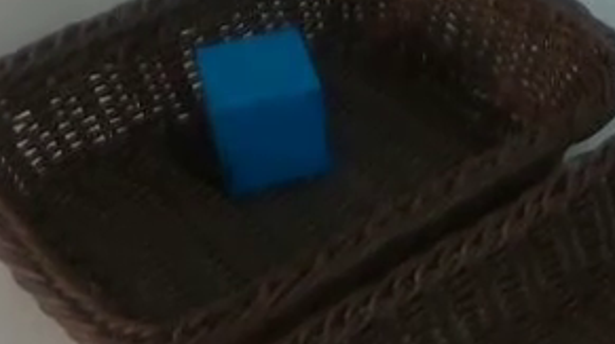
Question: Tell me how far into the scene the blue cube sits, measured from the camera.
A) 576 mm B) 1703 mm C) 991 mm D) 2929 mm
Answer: A) 576 mm

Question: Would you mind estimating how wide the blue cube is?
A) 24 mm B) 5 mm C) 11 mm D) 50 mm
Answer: D) 50 mm

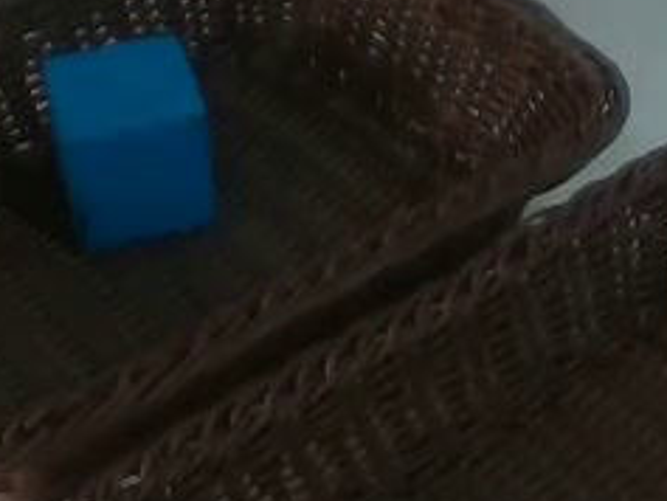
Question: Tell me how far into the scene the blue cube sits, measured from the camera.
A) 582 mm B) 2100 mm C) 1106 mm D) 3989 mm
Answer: A) 582 mm

